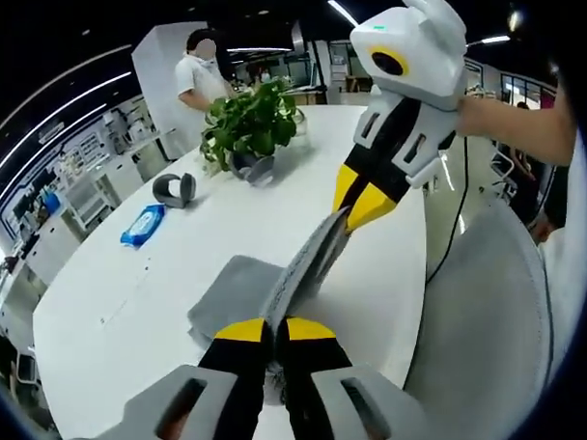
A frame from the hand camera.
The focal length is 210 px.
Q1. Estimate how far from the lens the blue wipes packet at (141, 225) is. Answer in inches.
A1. Approximately 20.6 in

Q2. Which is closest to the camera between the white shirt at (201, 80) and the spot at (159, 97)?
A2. The white shirt at (201, 80)

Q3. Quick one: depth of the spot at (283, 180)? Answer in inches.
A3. Approximately 24.4 in

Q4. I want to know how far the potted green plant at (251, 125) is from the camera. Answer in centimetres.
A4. Approximately 58.2 cm

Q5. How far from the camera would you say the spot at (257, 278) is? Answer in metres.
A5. Approximately 0.353 m

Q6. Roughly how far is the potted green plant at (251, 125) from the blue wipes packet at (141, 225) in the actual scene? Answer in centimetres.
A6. Approximately 47.3 cm

